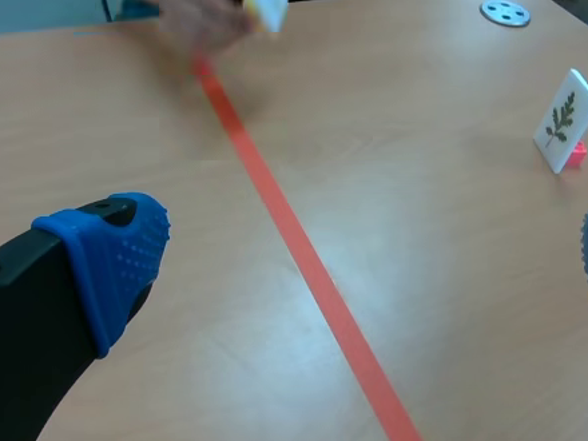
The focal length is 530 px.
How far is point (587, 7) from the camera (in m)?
2.163
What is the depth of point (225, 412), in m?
0.330
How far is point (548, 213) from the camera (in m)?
0.486
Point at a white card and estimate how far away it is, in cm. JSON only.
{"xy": [575, 104], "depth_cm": 50.2}
